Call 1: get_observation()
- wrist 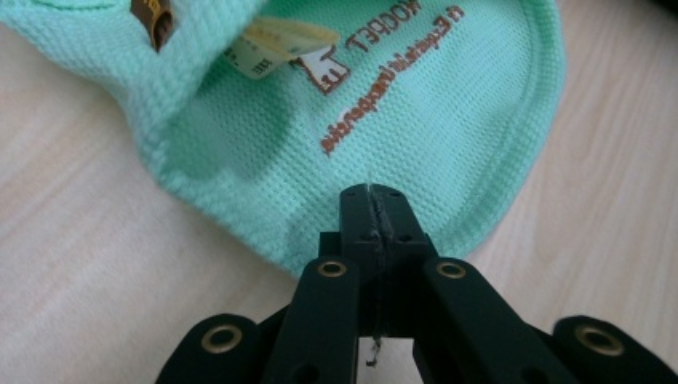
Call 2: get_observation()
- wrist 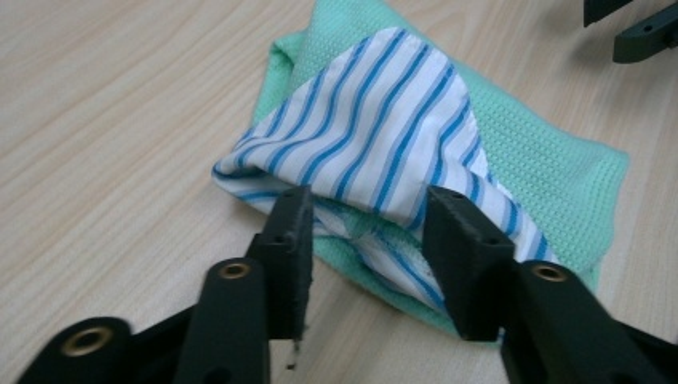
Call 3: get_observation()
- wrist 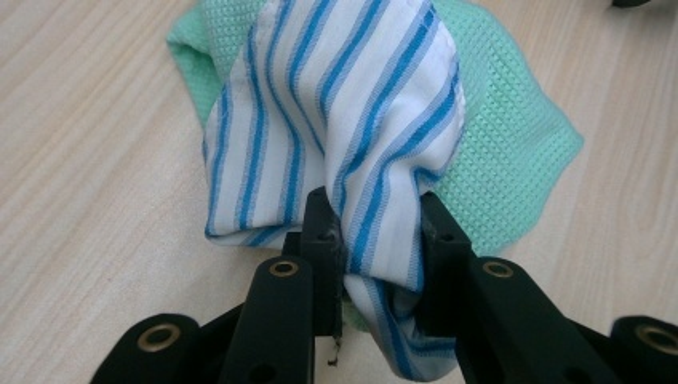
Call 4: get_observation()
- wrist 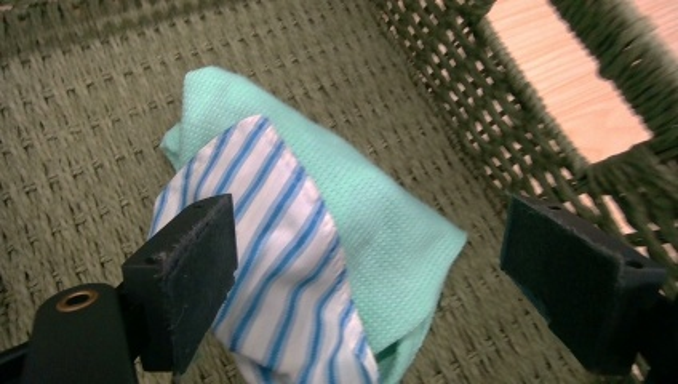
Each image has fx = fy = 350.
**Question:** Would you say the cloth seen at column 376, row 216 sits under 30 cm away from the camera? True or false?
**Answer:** True

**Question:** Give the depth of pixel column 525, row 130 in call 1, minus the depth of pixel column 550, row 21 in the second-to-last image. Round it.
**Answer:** -6 cm

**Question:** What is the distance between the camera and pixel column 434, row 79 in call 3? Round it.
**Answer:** About 8 cm

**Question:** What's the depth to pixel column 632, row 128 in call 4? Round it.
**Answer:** About 24 cm

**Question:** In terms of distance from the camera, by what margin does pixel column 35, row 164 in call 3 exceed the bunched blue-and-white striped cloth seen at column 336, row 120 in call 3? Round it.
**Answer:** About 5 cm

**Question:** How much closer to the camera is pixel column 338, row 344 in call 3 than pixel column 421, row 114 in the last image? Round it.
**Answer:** 9 cm

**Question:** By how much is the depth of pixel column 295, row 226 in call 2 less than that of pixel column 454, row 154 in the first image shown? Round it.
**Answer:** 4 cm

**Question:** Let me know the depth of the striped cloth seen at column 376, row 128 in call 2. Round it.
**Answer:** About 11 cm

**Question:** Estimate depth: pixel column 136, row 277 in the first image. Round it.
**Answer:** About 10 cm

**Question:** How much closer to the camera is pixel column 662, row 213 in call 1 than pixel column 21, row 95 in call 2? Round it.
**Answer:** 3 cm

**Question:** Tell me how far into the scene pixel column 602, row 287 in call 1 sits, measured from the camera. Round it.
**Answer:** About 13 cm

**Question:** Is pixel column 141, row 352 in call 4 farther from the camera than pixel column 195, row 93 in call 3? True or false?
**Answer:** False

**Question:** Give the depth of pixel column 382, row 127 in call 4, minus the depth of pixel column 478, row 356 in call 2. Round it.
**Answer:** 8 cm

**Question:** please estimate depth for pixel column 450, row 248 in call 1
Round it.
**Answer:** About 10 cm

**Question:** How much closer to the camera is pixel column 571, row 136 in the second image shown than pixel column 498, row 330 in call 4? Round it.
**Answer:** 4 cm

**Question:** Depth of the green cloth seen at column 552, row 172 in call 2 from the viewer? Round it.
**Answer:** About 14 cm

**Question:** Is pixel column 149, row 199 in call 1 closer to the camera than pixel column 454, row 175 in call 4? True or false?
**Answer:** True

